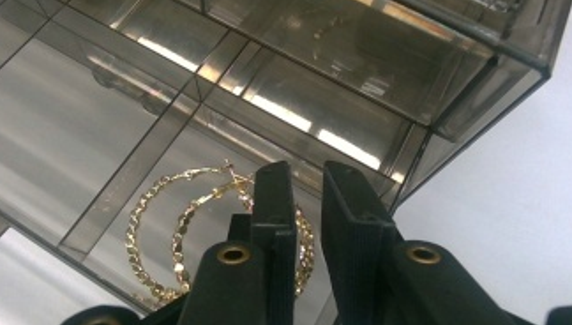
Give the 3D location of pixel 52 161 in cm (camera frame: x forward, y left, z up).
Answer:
(15.8, 10.0, 0.0)

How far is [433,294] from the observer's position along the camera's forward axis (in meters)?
0.060

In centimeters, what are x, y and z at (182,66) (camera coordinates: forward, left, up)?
(18.7, 5.1, 4.7)

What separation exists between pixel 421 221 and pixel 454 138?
0.249 feet

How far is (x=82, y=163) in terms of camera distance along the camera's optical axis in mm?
160

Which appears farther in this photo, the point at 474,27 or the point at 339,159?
the point at 339,159

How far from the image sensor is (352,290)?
76mm

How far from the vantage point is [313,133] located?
0.180m

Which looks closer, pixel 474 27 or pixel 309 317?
pixel 474 27

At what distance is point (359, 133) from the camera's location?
0.598ft

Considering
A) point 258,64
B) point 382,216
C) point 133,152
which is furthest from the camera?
point 258,64

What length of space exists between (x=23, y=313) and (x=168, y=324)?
0.108 meters

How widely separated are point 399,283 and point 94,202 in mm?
131

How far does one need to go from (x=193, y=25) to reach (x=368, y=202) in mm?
156

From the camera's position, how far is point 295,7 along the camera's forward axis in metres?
0.093

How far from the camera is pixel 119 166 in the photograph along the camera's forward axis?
16.1 cm

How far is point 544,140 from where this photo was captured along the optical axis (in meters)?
0.196

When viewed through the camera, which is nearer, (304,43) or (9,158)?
(304,43)

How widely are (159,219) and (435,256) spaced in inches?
4.52

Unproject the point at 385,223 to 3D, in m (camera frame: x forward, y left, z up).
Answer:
(0.074, -0.019, -0.012)

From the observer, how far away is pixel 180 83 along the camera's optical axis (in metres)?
0.183

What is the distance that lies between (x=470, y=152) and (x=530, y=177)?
2.9 centimetres

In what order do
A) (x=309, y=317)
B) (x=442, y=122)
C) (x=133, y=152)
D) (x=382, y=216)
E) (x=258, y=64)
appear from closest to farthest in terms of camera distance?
(x=382, y=216) < (x=442, y=122) < (x=309, y=317) < (x=133, y=152) < (x=258, y=64)
